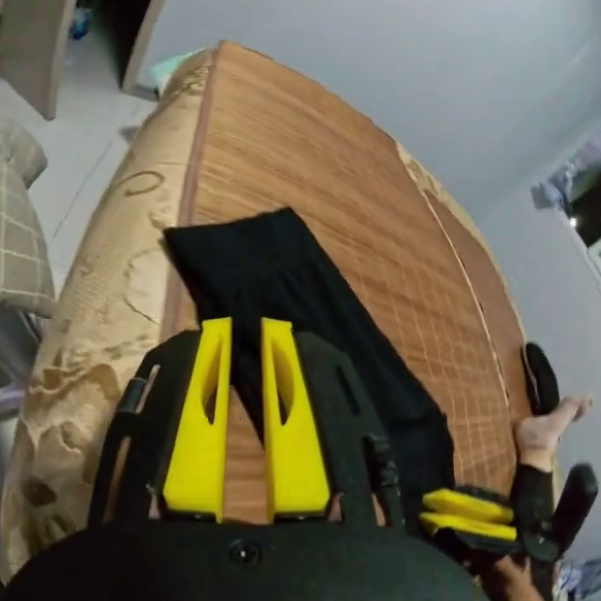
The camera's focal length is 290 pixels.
Operator: What's the depth of the spot at pixel (237, 89) in this frame?
Robot: 65.3 centimeters
Operator: Which is more close to camera, the spot at pixel (114, 385) or the spot at pixel (403, 282)?
Robot: the spot at pixel (114, 385)
Operator: Give an estimate of the distance between the spot at pixel (251, 204) and the spot at pixel (237, 89).
Robot: 49.5 centimeters
Operator: What's the camera depth reading for the spot at pixel (360, 98)?
Robot: 186.0 centimeters
Operator: How far is the spot at pixel (379, 196) from where the picture was taken?
Robot: 80.3 centimeters
Operator: Does the gap between the lens and the spot at pixel (351, 313) exceed 20 centimeters? (yes/no)
Robot: yes
Operator: How much distance separates the camera from the spot at pixel (251, 204)?
Robot: 41.1 centimeters
